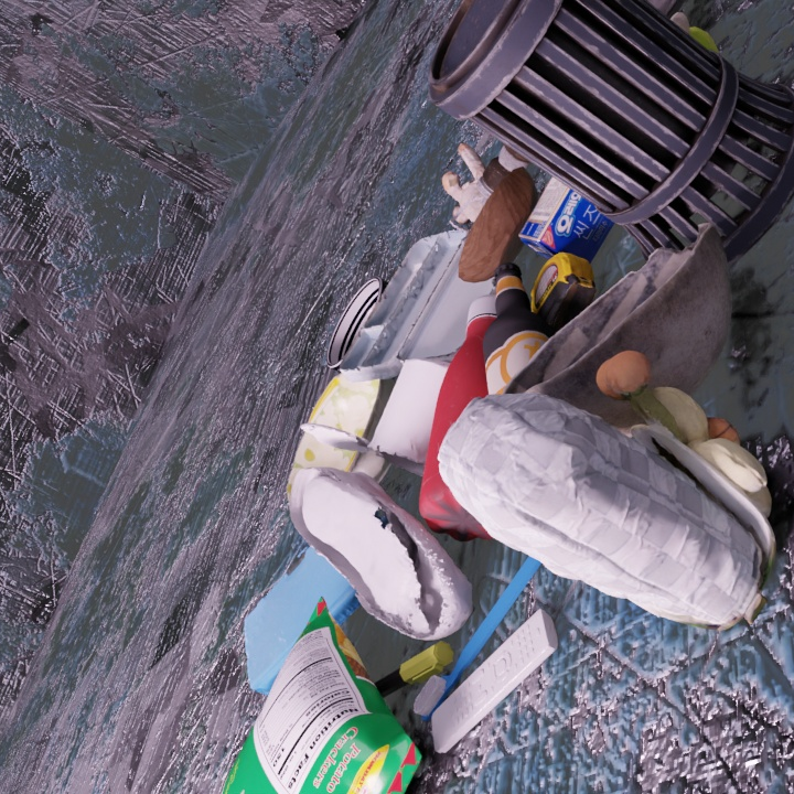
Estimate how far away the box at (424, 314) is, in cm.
104.2
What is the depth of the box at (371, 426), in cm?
94.1
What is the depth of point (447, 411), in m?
0.815
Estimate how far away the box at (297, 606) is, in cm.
100.9
